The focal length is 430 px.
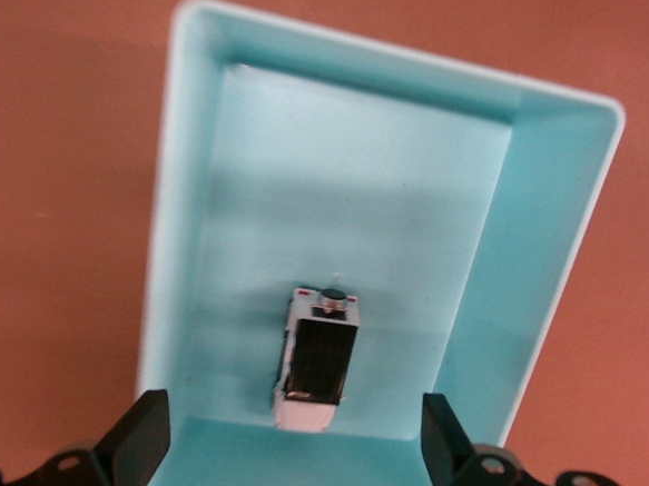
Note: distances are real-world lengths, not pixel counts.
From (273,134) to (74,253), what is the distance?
6.93 inches

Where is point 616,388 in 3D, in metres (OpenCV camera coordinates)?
(0.282, 0.141, 0.408)

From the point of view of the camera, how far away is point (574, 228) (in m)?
0.250

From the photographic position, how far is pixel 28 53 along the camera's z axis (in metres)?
0.286

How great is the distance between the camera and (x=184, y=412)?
37.2 cm

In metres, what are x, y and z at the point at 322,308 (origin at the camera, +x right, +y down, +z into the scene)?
(-0.002, 0.048, 0.314)

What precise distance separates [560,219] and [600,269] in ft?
0.489

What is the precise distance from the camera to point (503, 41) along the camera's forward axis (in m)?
0.310

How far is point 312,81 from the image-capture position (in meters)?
0.306

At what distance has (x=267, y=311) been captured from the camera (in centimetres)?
35.3

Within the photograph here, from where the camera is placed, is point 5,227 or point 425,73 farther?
point 5,227

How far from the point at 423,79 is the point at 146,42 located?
18.6 centimetres

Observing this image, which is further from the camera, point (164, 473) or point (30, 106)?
point (164, 473)

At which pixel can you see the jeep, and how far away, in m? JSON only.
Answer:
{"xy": [316, 360], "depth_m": 0.310}

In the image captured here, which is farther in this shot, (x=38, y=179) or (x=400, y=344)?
(x=400, y=344)

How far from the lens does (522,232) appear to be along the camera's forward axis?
0.297m

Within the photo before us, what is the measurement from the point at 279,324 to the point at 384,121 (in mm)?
181

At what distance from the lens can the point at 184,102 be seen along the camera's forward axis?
0.734 feet
